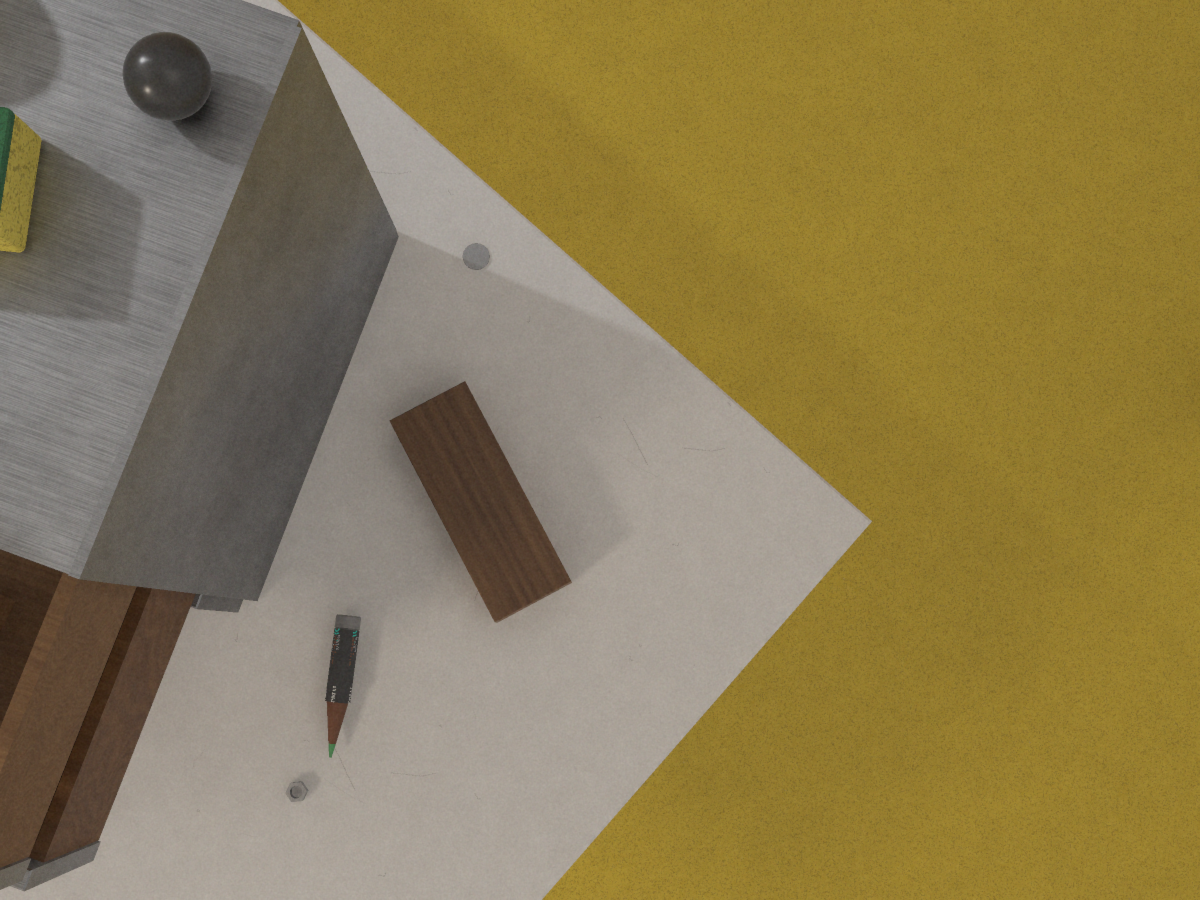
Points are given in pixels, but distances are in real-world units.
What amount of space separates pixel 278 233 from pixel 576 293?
325 millimetres

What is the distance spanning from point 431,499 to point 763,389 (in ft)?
3.308

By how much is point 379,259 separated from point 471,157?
0.996 meters

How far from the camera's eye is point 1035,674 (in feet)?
6.353

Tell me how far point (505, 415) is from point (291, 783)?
0.295 meters

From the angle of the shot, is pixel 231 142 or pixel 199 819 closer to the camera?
pixel 231 142

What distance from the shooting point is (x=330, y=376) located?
1.034m

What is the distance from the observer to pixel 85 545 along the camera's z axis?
2.257 feet

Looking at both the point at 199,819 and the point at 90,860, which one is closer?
the point at 90,860

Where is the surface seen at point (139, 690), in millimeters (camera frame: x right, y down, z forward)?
(-270, 141, 883)

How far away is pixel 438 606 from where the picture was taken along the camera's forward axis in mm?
1057

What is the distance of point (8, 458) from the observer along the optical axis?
693 mm

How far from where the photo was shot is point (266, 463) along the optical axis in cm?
94.6

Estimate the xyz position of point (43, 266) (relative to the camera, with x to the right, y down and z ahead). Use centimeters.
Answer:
(-26.0, -8.6, 70.5)

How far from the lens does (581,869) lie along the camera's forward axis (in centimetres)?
190.1

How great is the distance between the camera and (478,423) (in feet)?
3.417

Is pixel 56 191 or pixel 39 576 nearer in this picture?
pixel 56 191
